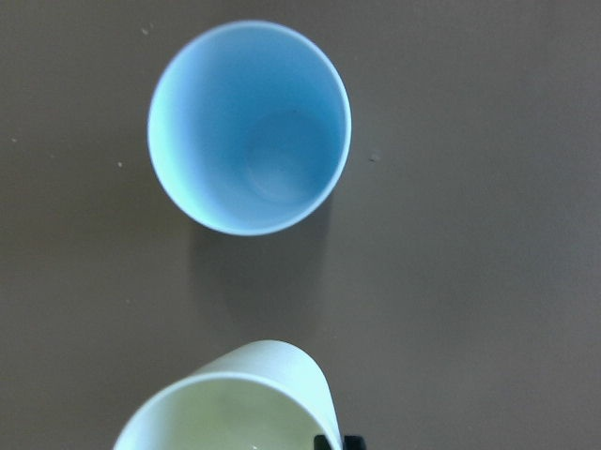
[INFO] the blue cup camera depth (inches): 9
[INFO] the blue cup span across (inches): 3
